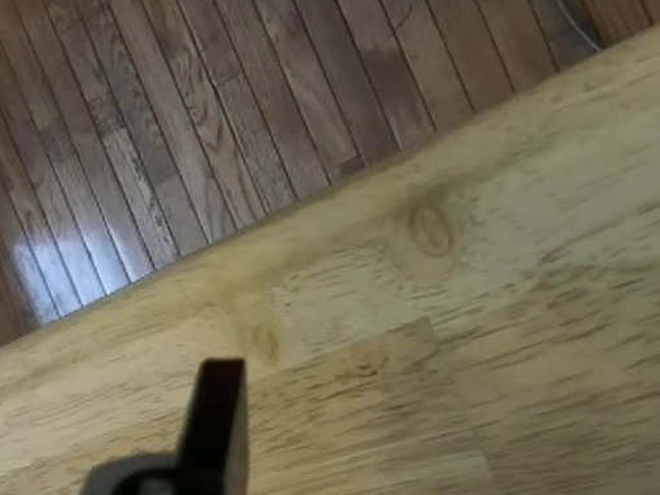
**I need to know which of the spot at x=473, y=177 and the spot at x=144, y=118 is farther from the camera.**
spot at x=144, y=118

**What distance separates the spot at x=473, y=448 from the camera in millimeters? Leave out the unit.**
275

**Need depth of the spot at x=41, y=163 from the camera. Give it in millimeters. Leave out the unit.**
1696

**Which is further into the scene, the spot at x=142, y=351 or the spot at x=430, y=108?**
spot at x=430, y=108

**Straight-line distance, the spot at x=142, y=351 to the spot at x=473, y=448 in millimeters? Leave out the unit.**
123

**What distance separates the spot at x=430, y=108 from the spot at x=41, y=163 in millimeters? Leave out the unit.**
761

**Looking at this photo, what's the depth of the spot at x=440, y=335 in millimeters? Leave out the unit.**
273

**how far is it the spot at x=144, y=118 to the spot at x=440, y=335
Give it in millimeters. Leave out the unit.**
1352

